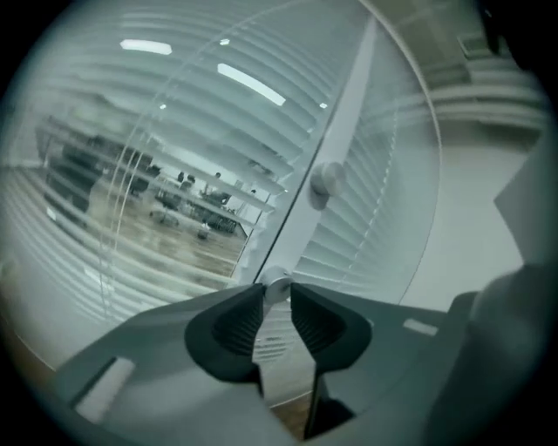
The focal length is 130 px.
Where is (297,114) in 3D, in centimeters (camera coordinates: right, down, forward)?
(1.9, -11.1, 11.3)

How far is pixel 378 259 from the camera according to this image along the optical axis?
0.854 ft

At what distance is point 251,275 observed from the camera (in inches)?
4.62

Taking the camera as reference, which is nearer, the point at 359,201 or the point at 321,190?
the point at 321,190

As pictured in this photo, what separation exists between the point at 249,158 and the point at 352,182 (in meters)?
0.140

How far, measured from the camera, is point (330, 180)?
0.313 ft

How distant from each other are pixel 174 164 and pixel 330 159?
135 millimetres

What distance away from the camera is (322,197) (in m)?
0.112

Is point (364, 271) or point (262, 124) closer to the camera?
point (262, 124)

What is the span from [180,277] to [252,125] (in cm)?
16.8

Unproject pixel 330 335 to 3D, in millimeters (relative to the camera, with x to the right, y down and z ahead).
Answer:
(24, 55, 49)

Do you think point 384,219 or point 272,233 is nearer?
point 272,233

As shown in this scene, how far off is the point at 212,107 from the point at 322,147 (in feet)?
0.338

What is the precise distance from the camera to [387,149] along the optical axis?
0.191 metres

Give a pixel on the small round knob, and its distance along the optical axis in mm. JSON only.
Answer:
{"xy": [276, 284], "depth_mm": 104}

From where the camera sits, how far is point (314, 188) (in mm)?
106

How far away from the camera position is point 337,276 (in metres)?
0.200

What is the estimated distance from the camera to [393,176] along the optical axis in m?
0.217
